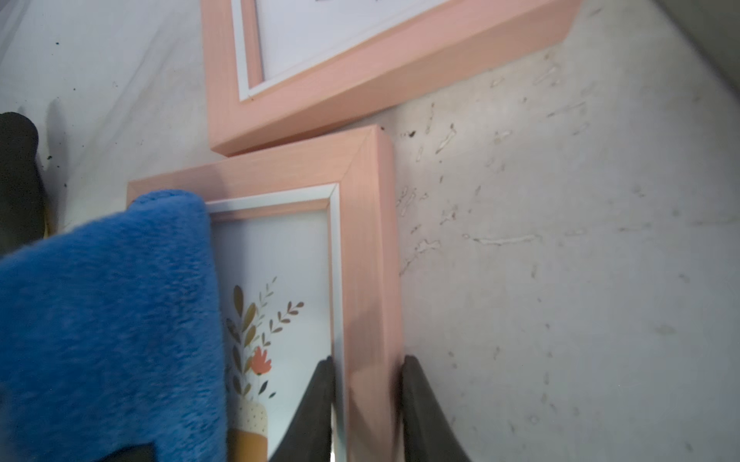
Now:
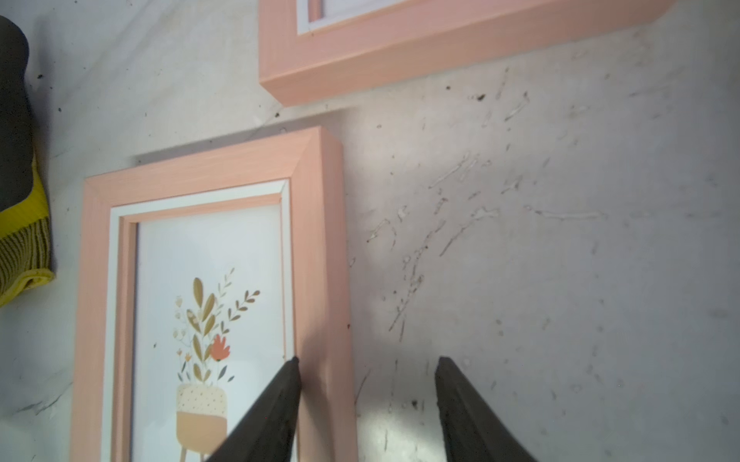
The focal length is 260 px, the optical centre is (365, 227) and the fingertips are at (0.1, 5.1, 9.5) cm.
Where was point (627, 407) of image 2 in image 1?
[587, 437]
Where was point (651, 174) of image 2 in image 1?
[579, 191]
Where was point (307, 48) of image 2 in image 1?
[248, 112]
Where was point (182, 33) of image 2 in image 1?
[157, 106]
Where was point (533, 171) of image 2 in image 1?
[467, 200]
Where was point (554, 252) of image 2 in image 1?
[495, 279]
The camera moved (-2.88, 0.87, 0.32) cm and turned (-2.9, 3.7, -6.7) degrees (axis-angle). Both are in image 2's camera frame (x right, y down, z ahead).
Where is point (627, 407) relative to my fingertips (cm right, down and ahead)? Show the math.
Match in image 1: (587, 437)
Lens distortion: small
With the camera's turn undone = (587, 437) rotated by (2.9, -3.7, 6.7) degrees = (529, 428)
Parallax in x = 529 - 627 = -98 px
Pixels from centre = 529 - 365 = 164 px
Depth = (focal length * move right - pixels from centre * move ahead) / parallax = (260 * (-2.88) - 164 * 0.32) / (-98) = (-748.8 - 52.48) / (-98) = -801.28 / (-98) = 8.2 cm
Right of the camera ≈ 8.3 cm
Down from the camera ≈ 5.3 cm
From the fingertips = (right, down, depth) - fingertips = (8.3, 5.3, 8.2) - (0.1, 5.1, 9.5) = (8.2, 0.2, -1.3) cm
Would closing now pinch that exact spot? no
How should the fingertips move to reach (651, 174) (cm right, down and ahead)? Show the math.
Match in image 1: (579, 191)
Lens distortion: small
With the camera's turn undone = (579, 191) rotated by (2.9, -3.7, 6.7) degrees = (557, 203)
Parallax in x = 557 - 651 = -94 px
Pixels from centre = 557 - 365 = 192 px
Depth = (focal length * move right - pixels from centre * move ahead) / parallax = (260 * (-2.88) - 192 * 0.32) / (-94) = (-748.8 - 61.44) / (-94) = -810.24 / (-94) = 8.6 cm
Right of the camera ≈ 9.5 cm
Down from the camera ≈ -1.6 cm
From the fingertips = (right, down, depth) - fingertips = (9.5, -1.6, 8.6) - (0.1, 5.1, 9.5) = (9.4, -6.7, -0.9) cm
Would closing now pinch that exact spot? no
